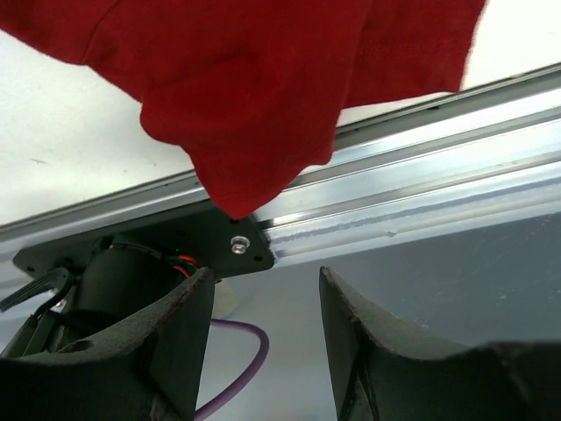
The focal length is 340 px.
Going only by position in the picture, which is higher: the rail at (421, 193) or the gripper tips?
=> In the picture, the rail at (421, 193) appears higher than the gripper tips.
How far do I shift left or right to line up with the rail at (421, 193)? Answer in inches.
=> About 3.7 in to the right, I think.
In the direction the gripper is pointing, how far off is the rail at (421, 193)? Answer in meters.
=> Roughly 0.070 m.
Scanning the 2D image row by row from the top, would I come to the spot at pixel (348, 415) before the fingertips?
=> No.
